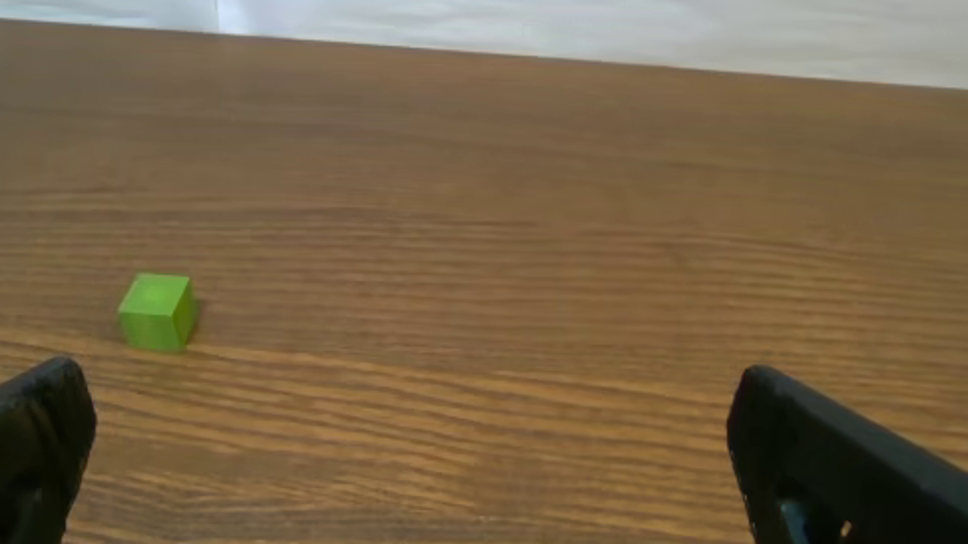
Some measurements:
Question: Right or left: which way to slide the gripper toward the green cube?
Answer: left

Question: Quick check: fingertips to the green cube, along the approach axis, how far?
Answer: 17.6 centimetres

